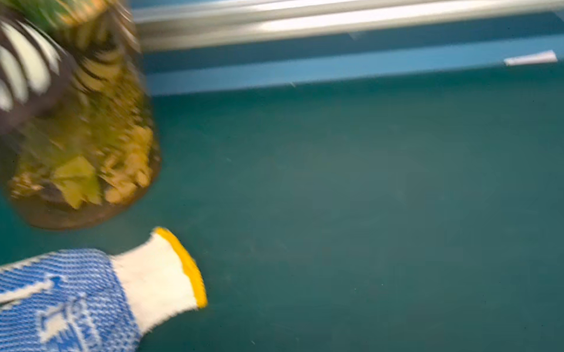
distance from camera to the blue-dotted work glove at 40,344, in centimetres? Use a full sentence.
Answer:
The blue-dotted work glove at 40,344 sits 22.4 cm from the camera.
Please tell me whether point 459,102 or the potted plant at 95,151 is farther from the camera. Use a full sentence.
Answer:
Seen from the camera, of point 459,102 and the potted plant at 95,151 the further one is point 459,102.
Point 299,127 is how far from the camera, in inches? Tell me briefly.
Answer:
Point 299,127 is at a depth of 14.2 in.
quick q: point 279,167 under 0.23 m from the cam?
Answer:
Nope
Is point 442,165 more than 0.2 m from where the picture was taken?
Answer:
Yep
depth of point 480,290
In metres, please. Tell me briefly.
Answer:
The distance from the camera to point 480,290 is 0.253 m.
